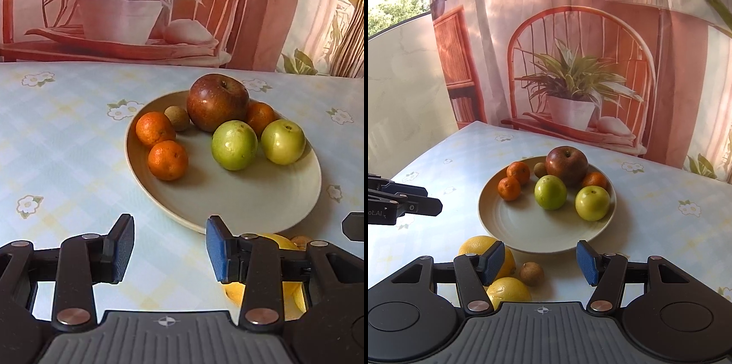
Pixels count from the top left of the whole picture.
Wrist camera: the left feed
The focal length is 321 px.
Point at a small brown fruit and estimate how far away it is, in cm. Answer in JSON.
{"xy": [177, 118], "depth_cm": 33.1}
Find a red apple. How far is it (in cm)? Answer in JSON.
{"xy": [217, 102], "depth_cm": 31.1}
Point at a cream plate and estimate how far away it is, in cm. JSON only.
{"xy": [260, 199], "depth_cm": 28.9}
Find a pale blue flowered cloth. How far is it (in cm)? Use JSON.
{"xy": [3, 148], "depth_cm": 30.1}
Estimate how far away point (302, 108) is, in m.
0.425
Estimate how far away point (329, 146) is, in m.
0.370
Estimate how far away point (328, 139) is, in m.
0.379
